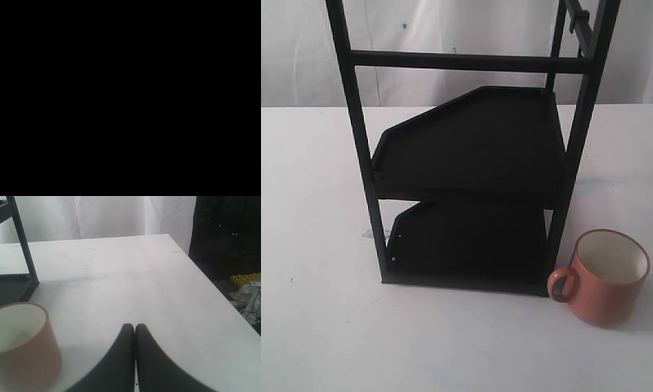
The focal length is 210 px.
Is distance camera to the rack leg near (22, 242) smaller than 30 in? Format: JSON
=> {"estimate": true}
How far does the camera sit from point (25, 221), in inches? Format: JSON
=> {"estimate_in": 29.5}
Range to point (137, 349), in inches? Format: JSON
=> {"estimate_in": 3.6}
depth of point (170, 256)
Measure in inches. Format: JSON
=> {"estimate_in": 24.3}
Give me the range from the camera to point (181, 382). Measure in inches. Format: JSON
=> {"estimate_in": 2.6}
For this image, is point (143, 216) less than 15 in away from the camera? Format: JSON
=> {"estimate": false}
Report the depth value at point (212, 288). Measure in inches. Format: JSON
=> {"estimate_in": 19.2}
